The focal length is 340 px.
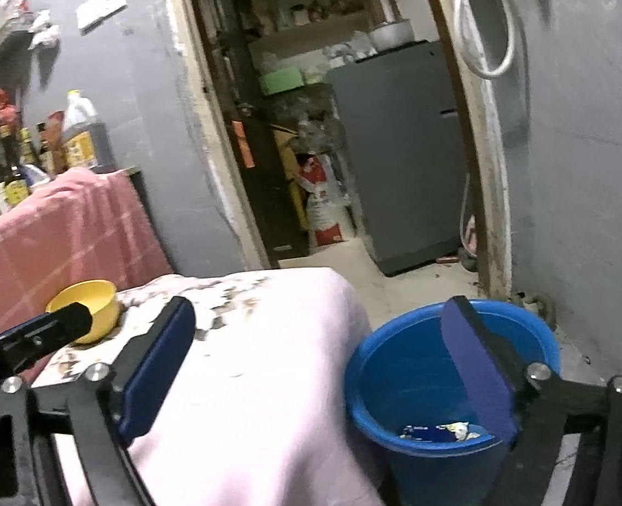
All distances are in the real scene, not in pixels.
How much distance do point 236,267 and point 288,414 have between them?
2.299 ft

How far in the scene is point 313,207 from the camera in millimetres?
1794

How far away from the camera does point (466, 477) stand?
30.9 centimetres

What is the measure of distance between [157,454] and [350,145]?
3.584 ft

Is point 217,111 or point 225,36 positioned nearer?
point 217,111

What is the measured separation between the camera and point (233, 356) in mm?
362

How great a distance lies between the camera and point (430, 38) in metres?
1.221

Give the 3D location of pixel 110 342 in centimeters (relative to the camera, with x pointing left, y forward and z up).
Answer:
(32.1, 46.0, -15.3)

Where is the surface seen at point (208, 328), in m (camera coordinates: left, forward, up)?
(0.136, 0.427, -0.103)

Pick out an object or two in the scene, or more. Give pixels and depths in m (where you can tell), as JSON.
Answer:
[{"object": "grey cabinet", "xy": [402, 160], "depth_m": 1.159}, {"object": "blue bucket", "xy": [452, 379]}]

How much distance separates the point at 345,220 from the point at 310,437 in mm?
1621

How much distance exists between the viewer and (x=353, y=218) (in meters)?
1.836

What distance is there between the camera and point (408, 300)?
1.201 m

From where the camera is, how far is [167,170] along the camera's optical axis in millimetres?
830

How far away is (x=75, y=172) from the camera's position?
589 mm

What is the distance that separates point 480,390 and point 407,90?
3.910 feet

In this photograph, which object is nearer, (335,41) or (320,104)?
(320,104)

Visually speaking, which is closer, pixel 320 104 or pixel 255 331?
pixel 255 331
